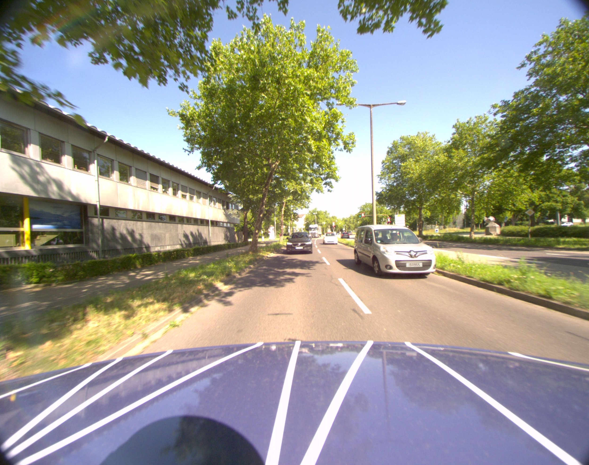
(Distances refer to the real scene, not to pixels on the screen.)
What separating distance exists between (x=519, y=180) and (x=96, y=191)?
35.0 metres

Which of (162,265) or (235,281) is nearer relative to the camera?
(235,281)

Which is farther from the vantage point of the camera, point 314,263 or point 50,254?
point 50,254

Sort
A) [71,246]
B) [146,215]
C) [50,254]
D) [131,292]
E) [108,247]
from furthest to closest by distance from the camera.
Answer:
[146,215] > [108,247] > [71,246] > [50,254] > [131,292]

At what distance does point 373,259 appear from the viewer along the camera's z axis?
759 cm

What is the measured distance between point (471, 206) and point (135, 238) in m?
37.5

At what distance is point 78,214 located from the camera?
1400 centimetres

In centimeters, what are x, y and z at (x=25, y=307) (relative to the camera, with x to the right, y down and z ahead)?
(-720, 203, 589)

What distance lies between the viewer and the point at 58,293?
24.3 feet

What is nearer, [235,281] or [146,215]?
[235,281]

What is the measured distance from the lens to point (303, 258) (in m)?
13.9

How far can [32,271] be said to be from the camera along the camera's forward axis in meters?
7.87

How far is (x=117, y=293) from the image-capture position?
23.0 feet

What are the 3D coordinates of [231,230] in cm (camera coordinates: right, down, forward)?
(-1099, -38, 3774)

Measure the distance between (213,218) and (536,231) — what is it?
40246 millimetres

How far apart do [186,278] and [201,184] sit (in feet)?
73.8

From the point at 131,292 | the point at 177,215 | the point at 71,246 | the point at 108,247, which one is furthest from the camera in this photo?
the point at 177,215

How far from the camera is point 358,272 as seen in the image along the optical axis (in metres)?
8.48

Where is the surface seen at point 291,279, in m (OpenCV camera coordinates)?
(-0.07, 1.70, 7.62)

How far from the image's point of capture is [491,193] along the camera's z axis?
24.6 m

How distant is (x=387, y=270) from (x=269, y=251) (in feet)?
39.0

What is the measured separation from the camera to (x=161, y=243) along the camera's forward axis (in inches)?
814

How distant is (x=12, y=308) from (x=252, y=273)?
665cm
